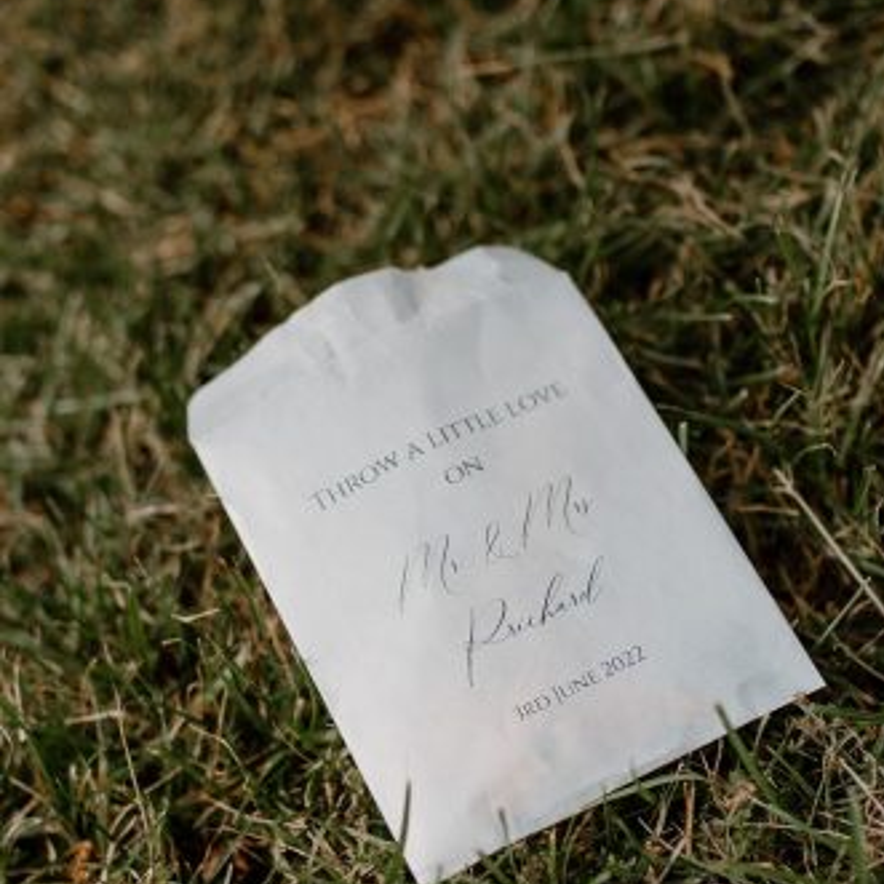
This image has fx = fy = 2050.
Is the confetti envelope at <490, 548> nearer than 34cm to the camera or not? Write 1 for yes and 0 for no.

0

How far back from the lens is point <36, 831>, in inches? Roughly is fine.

23in.

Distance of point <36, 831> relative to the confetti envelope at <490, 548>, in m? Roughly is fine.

0.15m.

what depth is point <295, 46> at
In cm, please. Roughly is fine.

71cm.

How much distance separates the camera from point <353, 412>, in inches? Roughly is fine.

22in.

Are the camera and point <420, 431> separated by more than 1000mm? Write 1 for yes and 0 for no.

0

